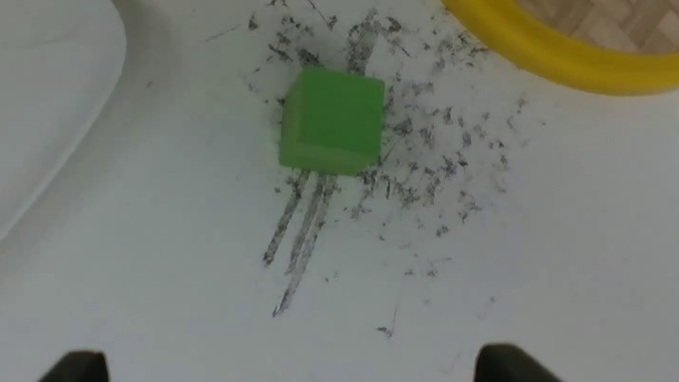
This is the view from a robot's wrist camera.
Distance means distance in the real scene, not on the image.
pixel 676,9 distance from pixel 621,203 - 98 millimetres
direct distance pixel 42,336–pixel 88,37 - 122 millimetres
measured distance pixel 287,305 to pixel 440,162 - 100 millimetres
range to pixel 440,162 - 402 millimetres
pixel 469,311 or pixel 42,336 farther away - pixel 469,311
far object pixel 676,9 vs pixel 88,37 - pixel 676,9
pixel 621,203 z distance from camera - 426 millimetres
